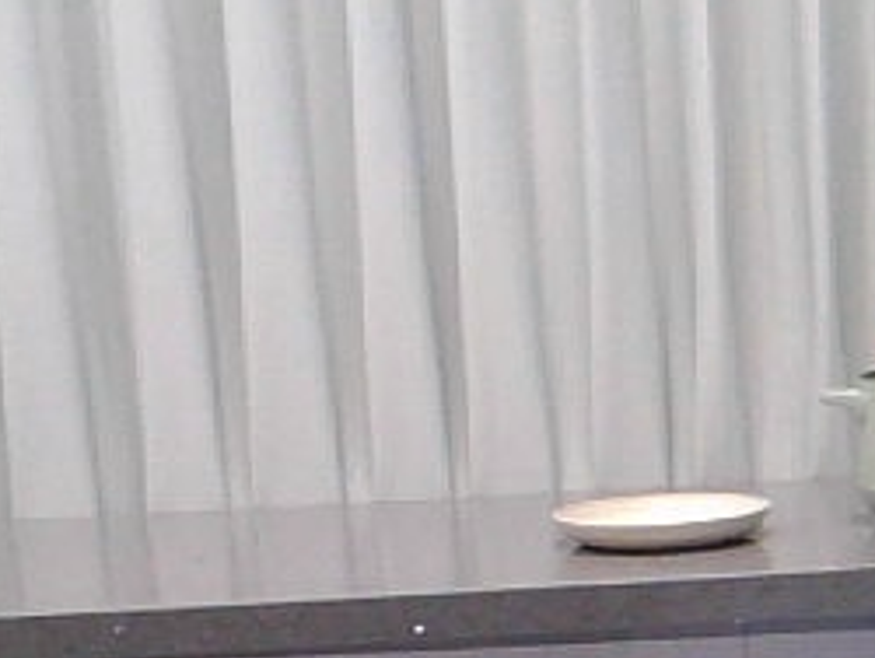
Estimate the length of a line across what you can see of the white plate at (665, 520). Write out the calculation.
True span ≈ 17.5 cm
Edges: (562, 529), (764, 512)
Span in pixels = √((764 - 562)² + (529 - 512)²) = 203 px
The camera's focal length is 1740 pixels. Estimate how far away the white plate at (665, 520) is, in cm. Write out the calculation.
Depth = focal length · true span / span in pixels = 1740 · 17.5 / 203 = 150.0 cm
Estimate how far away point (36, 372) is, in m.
1.944
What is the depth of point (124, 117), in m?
1.880
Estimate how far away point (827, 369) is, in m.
1.933
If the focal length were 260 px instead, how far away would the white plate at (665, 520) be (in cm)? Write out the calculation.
Depth = focal length · true span / span in pixels = 260 · 17.5 / 203 = 22.4 cm
